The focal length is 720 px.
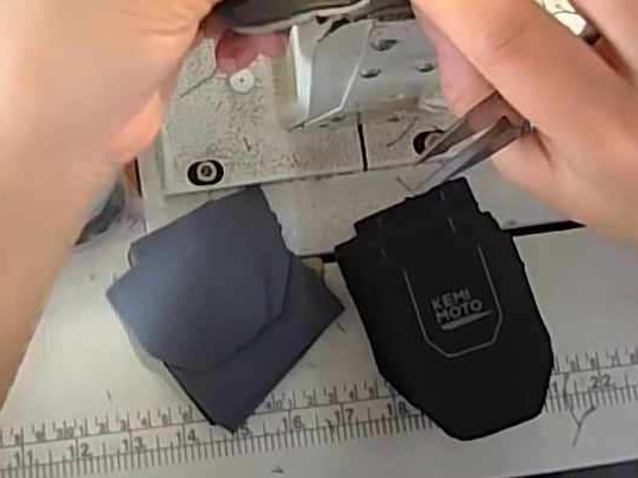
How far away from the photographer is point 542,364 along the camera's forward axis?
1.019 feet

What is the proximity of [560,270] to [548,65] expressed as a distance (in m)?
0.213

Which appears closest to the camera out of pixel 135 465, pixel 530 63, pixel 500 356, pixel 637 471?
pixel 530 63

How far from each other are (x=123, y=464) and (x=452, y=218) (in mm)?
194

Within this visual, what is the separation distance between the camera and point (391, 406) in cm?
34.7

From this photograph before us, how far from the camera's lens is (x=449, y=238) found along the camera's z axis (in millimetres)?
321

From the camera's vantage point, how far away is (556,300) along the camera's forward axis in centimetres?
35.0

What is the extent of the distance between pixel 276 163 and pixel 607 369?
0.628ft

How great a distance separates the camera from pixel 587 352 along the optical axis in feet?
1.147

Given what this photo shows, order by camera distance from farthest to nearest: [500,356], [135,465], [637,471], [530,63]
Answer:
[637,471], [135,465], [500,356], [530,63]

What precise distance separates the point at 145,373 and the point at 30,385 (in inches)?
2.20

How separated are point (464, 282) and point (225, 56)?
0.154 meters

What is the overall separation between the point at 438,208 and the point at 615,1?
0.659 feet

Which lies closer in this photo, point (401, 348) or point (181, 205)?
point (401, 348)

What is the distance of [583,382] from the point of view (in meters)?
0.348

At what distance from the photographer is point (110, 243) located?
0.358 meters

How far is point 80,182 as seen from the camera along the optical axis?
207 mm

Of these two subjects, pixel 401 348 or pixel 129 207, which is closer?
pixel 401 348

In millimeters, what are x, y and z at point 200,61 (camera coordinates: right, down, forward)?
(-58, -87, 353)

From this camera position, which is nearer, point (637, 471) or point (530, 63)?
point (530, 63)

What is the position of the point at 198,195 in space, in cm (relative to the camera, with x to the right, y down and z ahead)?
(-6.0, -2.2, 36.0)

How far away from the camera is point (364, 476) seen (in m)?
0.341

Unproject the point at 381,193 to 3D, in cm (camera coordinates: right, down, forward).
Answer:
(3.1, -2.3, 35.9)
